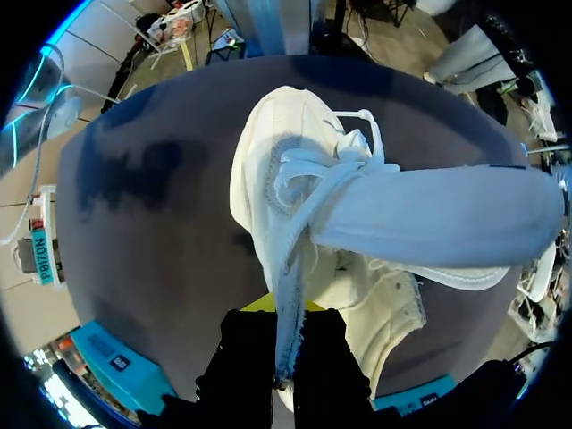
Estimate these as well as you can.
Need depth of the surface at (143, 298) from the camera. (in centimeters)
26.9

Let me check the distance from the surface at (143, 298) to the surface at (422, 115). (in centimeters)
57.7

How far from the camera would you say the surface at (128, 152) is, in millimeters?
247

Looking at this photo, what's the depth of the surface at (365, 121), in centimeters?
20.6

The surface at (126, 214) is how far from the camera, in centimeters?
25.7

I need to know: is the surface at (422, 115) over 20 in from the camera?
no

